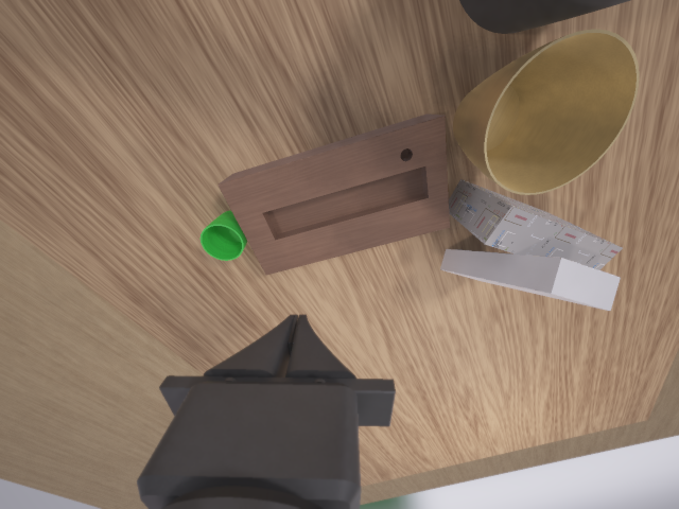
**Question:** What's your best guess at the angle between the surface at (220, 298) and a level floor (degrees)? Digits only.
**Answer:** 0

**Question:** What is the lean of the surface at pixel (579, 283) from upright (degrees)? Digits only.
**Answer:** 62

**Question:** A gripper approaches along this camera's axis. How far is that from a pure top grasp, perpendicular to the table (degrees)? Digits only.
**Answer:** 31

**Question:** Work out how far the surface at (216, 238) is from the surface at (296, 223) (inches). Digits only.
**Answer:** 4

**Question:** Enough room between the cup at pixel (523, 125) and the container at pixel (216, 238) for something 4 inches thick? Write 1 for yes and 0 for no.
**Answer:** 1

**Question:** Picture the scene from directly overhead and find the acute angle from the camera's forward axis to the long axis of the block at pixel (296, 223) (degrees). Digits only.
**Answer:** 79

